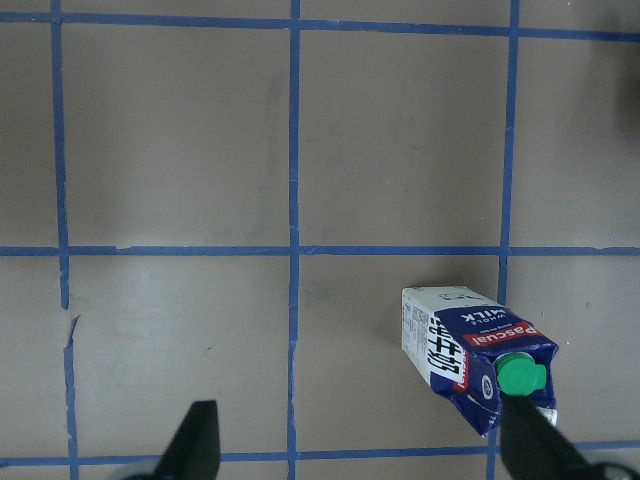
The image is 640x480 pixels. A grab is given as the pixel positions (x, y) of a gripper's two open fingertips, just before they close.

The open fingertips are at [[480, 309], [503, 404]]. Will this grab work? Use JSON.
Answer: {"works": true}

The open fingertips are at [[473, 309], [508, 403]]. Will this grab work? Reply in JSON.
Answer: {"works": true}

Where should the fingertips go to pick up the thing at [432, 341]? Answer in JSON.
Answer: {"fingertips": [[500, 395], [523, 309]]}

